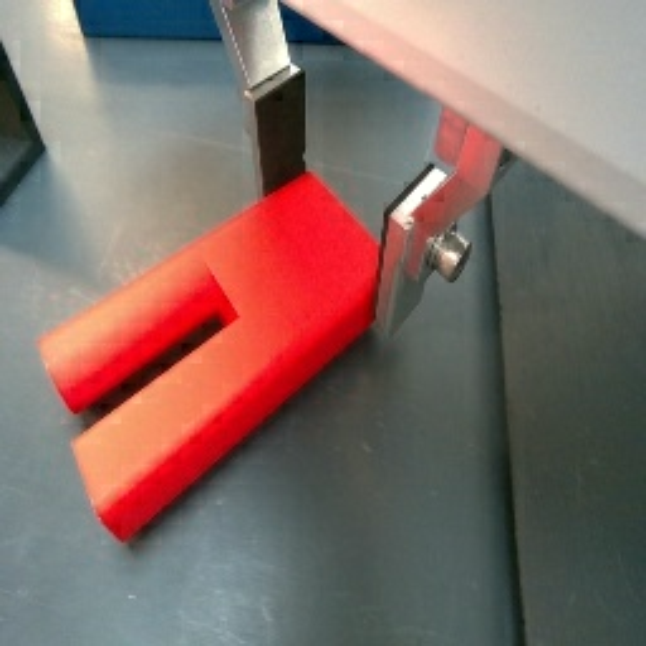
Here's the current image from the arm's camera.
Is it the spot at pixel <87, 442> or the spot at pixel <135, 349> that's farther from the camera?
The spot at pixel <135, 349>.
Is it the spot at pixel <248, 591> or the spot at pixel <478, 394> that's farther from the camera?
The spot at pixel <478, 394>.
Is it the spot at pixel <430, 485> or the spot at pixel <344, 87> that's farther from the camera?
The spot at pixel <344, 87>.
